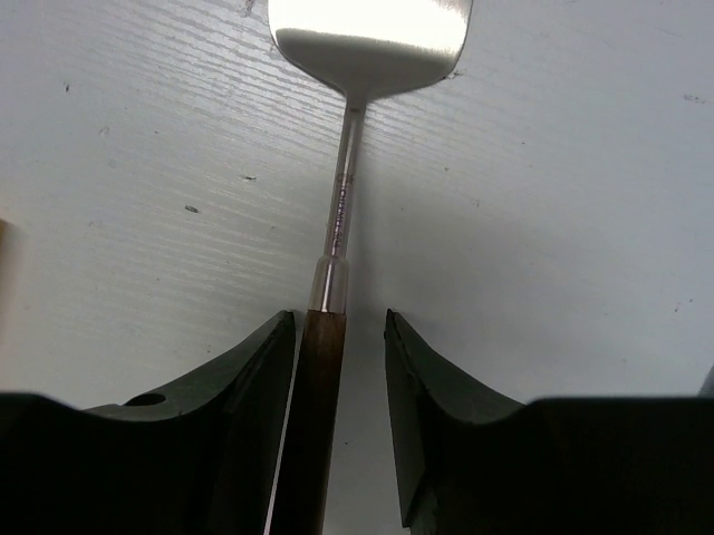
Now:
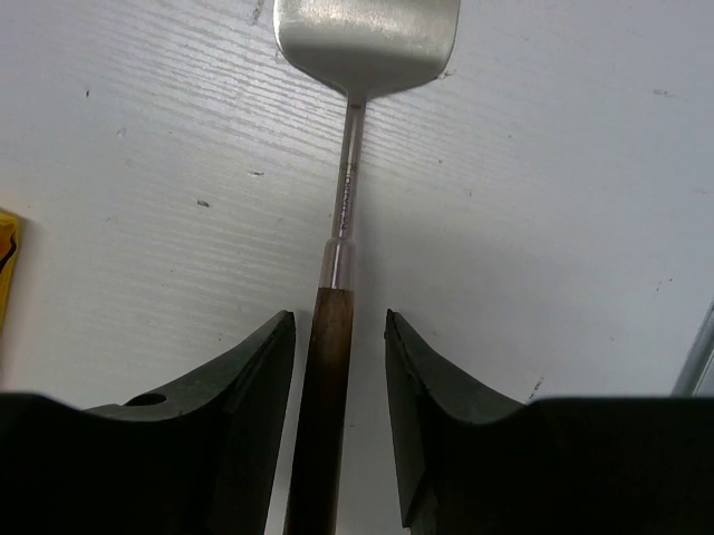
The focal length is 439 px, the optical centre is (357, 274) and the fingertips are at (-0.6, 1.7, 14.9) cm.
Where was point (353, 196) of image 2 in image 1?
[348, 210]
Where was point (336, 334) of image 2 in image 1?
[325, 357]
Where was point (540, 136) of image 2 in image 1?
[556, 143]
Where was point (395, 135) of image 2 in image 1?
[398, 139]
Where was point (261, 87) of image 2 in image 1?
[254, 85]
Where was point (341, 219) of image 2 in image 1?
[335, 235]
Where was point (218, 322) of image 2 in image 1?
[206, 333]
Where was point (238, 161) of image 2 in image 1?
[228, 164]
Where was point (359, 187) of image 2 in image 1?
[357, 196]
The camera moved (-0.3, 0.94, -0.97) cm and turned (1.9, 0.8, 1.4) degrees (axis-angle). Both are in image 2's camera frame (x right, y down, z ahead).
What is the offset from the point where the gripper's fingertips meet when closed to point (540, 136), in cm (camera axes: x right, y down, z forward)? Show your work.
Match in image 1: (556, 143)
Lens distortion: small
Without the rotation = (556, 143) rotated by (-1.9, -0.8, -1.4) degrees = (544, 155)
Parallax in y = 155 − 136 = 19 px
Pixels from centre = 155 − 274 = -119 px
Depth = (focal length × move down − pixels from centre × move ahead) ÷ parallax = (439 × 0.94 − (-119) × (-0.97)) ÷ 19 = (412.66 − 115.43) ÷ 19 = 297.23 ÷ 19 = 15.6 cm
Right of the camera = (x − centre x) × depth ÷ focal length = (540 − 357) × 15.6 ÷ 439 = 6.5 cm
Down from the camera = (y − centre y) × depth ÷ focal length = (136 − 274) × 15.6 ÷ 439 = -4.9 cm
From the fingertips = (right, down, depth) − fingertips = (6.5, -4.9, 15.6) − (-0.6, 1.7, 14.9) = (7.1, -6.6, 0.7) cm
Between the fingers? no
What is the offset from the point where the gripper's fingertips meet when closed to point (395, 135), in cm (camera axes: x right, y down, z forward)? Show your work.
Match in image 1: (398, 139)
Lens distortion: small
Without the rotation = (398, 139) rotated by (-1.9, -0.8, -1.4) degrees = (388, 154)
Parallax in y = 154 − 135 = 19 px
Pixels from centre = 154 − 274 = -120 px
Depth = (focal length × move down − pixels from centre × move ahead) ÷ parallax = (439 × 0.94 − (-120) × (-0.97)) ÷ 19 = (412.66 − 116.4) ÷ 19 = 296.26 ÷ 19 = 15.6 cm
Right of the camera = (x − centre x) × depth ÷ focal length = (395 − 357) × 15.6 ÷ 439 = 1.4 cm
Down from the camera = (y − centre y) × depth ÷ focal length = (135 − 274) × 15.6 ÷ 439 = -4.9 cm
From the fingertips = (right, down, depth) − fingertips = (1.4, -4.9, 15.6) − (-0.6, 1.7, 14.9) = (2.0, -6.6, 0.7) cm
Between the fingers? no
